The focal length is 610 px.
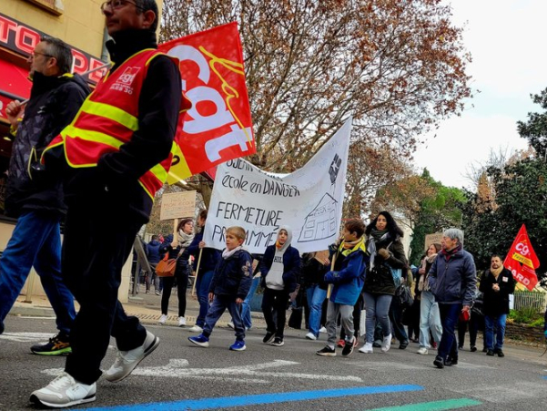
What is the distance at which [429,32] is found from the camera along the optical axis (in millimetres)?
18939

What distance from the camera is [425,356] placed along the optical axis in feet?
30.4

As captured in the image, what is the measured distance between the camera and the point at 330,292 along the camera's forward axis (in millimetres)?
8771

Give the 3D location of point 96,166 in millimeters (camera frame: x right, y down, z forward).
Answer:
(-808, -178, 2786)

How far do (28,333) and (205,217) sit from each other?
4.46 m

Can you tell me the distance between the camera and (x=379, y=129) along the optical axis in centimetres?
2043

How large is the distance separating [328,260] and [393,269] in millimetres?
1843

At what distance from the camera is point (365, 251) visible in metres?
7.68

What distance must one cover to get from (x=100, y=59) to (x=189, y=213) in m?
3.75

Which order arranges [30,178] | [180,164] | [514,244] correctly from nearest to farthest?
[30,178] → [180,164] → [514,244]

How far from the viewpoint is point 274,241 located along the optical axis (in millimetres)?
9485

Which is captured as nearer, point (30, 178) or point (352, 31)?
point (30, 178)

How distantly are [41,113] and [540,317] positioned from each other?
20.3 m

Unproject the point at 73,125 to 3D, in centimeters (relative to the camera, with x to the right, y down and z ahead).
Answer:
(-97, -39, 297)

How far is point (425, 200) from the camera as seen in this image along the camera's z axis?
47.1 metres

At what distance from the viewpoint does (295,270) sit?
848 centimetres

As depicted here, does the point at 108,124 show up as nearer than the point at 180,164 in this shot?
Yes

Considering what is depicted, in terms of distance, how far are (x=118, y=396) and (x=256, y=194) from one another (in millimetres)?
6441

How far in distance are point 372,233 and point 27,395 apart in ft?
21.9

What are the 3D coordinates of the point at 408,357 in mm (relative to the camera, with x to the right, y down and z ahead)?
(1906, 2150, 8685)

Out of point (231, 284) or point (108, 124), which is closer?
point (108, 124)

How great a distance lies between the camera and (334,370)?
5891mm

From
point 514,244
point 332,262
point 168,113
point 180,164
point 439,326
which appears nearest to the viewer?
point 168,113
